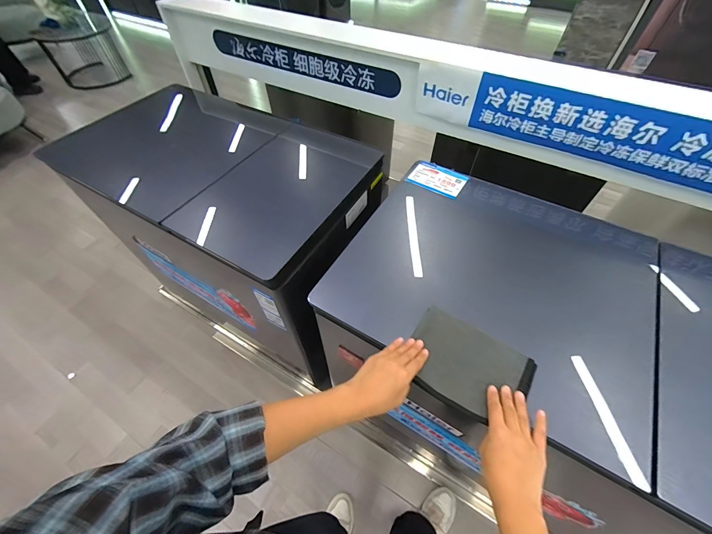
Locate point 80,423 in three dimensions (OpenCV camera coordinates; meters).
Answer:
(-1.212, 0.686, 1.324)

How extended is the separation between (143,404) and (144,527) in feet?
4.815

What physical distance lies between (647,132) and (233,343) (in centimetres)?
178.3

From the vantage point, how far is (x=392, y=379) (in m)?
0.446

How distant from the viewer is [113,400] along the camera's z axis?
1358 mm

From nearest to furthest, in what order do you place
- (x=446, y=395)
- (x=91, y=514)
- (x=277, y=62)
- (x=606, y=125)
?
1. (x=91, y=514)
2. (x=446, y=395)
3. (x=606, y=125)
4. (x=277, y=62)

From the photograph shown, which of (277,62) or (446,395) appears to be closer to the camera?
(446,395)

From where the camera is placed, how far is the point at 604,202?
1680 mm

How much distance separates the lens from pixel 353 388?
0.435 meters

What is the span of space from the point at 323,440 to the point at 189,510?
105.7 centimetres

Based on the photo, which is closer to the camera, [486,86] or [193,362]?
[486,86]

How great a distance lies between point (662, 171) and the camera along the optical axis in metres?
0.760

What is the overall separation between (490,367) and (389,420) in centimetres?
88.9

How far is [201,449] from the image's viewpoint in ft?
1.011

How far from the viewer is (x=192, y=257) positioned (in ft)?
3.661

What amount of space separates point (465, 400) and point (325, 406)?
22.0 cm

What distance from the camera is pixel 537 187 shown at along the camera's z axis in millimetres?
1191

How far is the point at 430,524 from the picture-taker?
3.176ft

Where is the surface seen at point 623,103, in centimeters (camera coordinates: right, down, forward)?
(60.6, -36.9, 68.4)

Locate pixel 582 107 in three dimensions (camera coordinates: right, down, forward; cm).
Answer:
(54.0, -38.1, 72.0)

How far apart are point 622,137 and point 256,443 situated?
3.224 feet

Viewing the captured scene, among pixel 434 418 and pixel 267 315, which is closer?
pixel 434 418

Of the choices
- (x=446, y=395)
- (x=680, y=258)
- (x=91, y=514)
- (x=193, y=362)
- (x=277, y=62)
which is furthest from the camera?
(x=193, y=362)
